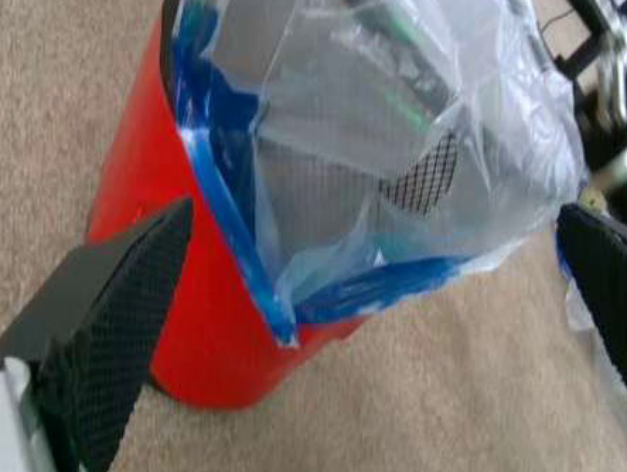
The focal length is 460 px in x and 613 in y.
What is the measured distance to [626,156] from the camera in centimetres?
36.5

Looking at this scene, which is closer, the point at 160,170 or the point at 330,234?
the point at 330,234

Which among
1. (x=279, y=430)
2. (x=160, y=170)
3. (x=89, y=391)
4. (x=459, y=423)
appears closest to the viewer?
(x=89, y=391)

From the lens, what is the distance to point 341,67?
0.489 ft

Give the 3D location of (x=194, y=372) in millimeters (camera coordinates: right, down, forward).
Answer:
(-76, 65, 301)

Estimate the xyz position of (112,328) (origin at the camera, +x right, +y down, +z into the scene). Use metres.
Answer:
(-0.037, 0.013, 0.086)

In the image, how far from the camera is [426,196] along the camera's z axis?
6.54 inches

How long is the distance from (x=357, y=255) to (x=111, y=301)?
4.43 inches

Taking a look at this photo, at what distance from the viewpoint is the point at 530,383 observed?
2.109 feet

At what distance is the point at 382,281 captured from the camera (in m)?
0.194

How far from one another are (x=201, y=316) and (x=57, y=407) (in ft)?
0.634

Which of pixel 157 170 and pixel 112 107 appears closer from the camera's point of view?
pixel 157 170

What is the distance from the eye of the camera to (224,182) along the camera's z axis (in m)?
0.181

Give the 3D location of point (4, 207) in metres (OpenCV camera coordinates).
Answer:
(-0.206, -0.014, 0.315)

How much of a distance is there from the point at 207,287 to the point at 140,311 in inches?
6.02

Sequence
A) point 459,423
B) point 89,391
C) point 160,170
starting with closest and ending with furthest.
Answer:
1. point 89,391
2. point 160,170
3. point 459,423

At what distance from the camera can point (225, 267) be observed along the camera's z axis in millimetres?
237

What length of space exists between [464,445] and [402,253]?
1.255 feet

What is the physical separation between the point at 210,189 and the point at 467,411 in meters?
0.445

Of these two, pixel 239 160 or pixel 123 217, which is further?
pixel 123 217

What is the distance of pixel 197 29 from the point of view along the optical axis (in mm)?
167

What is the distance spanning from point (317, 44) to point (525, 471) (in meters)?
0.550

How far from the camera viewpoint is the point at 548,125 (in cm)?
17.3
